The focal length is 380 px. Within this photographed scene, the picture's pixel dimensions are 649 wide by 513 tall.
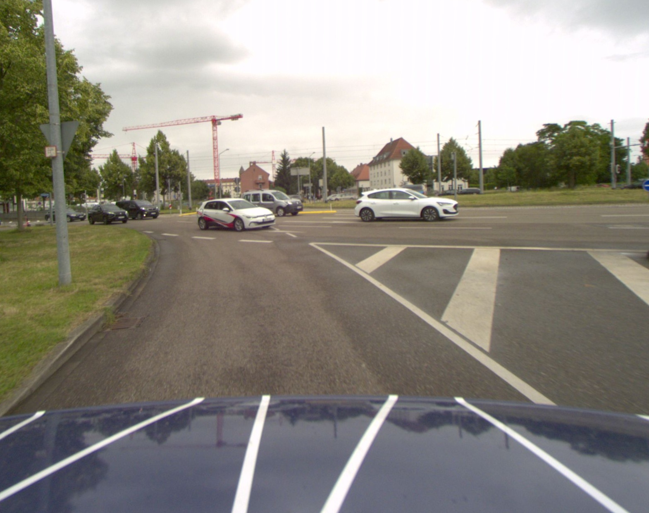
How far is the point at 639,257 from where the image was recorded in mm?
8615

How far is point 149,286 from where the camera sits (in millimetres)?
7147

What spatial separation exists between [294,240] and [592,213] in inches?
533

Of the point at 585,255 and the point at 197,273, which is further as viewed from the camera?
the point at 585,255

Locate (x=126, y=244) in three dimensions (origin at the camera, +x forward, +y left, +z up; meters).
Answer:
(12.78, 7.25, 0.39)

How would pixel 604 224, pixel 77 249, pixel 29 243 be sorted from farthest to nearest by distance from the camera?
pixel 29 243 > pixel 604 224 > pixel 77 249

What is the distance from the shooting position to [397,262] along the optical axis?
28.5ft

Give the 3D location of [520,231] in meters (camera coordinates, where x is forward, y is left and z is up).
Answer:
(13.14, -6.09, 0.90)

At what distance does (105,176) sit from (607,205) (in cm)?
7204

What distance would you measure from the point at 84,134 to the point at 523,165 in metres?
88.0

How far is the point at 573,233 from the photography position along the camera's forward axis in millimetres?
12181

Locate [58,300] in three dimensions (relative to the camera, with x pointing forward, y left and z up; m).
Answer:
(5.96, 4.57, -0.77)

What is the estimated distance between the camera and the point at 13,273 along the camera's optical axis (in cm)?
855

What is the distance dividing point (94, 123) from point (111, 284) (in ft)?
50.8

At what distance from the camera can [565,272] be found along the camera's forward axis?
7358 mm

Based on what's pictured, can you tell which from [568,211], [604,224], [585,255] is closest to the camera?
[585,255]

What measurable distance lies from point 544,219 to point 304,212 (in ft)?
52.8

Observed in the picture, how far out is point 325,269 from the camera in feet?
26.7

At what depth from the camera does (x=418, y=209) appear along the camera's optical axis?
1633 centimetres

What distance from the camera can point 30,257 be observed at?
11.1 meters

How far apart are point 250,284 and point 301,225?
37.0ft
